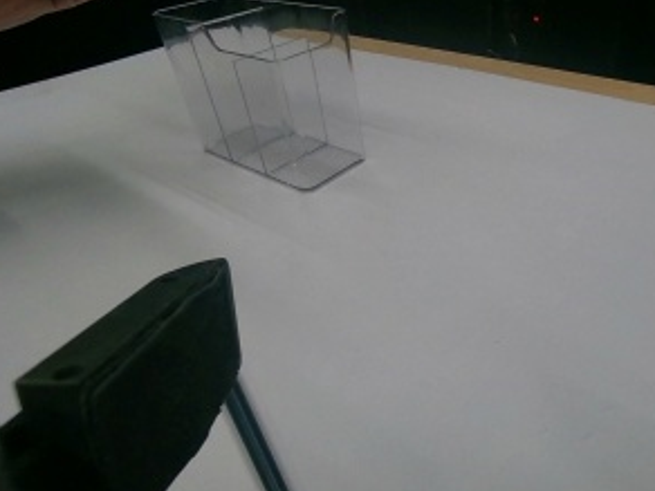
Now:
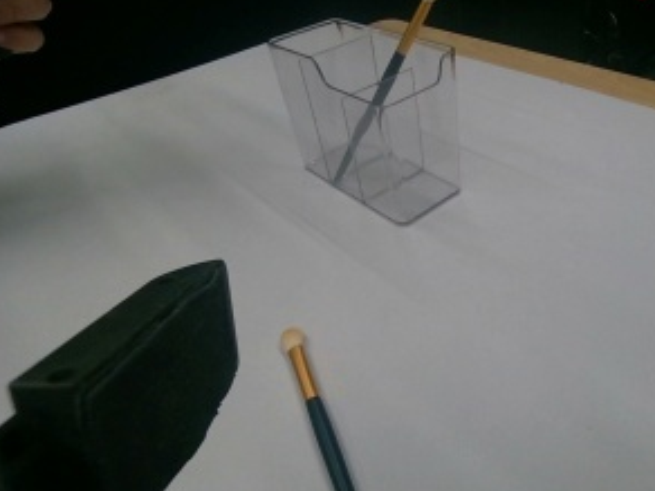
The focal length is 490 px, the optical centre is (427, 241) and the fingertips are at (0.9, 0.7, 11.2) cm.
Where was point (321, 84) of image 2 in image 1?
[211, 48]
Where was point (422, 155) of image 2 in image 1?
[325, 133]
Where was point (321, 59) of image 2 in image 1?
[211, 27]
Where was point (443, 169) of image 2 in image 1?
[346, 142]
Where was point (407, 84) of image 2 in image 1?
[301, 49]
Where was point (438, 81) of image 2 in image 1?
[331, 40]
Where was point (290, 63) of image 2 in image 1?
[178, 33]
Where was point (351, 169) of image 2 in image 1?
[253, 148]
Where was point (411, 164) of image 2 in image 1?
[314, 140]
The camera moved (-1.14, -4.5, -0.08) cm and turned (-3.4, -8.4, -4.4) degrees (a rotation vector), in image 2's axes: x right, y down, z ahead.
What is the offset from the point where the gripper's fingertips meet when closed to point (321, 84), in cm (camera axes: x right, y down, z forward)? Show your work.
Match in image 1: (211, 48)
Lens distortion: small
Corrected for the turn = (211, 48) rotated by (3.4, 8.4, 4.4) degrees = (304, 11)
Parallax in y = 11 − 84 = -73 px
Pixels from centre = 11 − 241 = -230 px
Depth = (focal length × move down − pixels from centre × move ahead) / parallax = (490 × (-4.5) − (-230) × (-0.08)) / (-73) = (-2205 − 18.4) / (-73) = -2223.4 / (-73) = 30.5 cm
Right of the camera ≈ -6.6 cm
Down from the camera ≈ -9.9 cm
From the fingertips = (right, down, depth) − fingertips = (-6.6, -9.9, 30.5) − (0.9, 0.7, 11.2) = (-7.5, -10.6, 19.3) cm
Would closing now pinch that exact spot? no
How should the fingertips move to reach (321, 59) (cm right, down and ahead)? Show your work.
Match in image 1: (211, 27)
Lens distortion: small
Corrected for the turn = (211, 27) rotated by (3.4, 8.4, 4.4) degrees = (305, -10)
Parallax in y = -10 − 59 = -69 px
Pixels from centre = -10 − 241 = -251 px
Depth = (focal length × move down − pixels from centre × move ahead) / parallax = (490 × (-4.5) − (-251) × (-0.08)) / (-69) = (-2205 − 20.08) / (-69) = -2225.08 / (-69) = 32.2 cm
Right of the camera = (x − centre x) × depth / focal length = (321 − 427) × 32.2 / 490 = -7.0 cm
Down from the camera = (y − centre y) × depth / focal length = (59 − 241) × 32.2 / 490 = -12.0 cm
From the fingertips = (right, down, depth) − fingertips = (-7.0, -12.0, 32.2) − (0.9, 0.7, 11.2) = (-7.9, -12.7, 21.0) cm
Would closing now pinch that exact spot? no
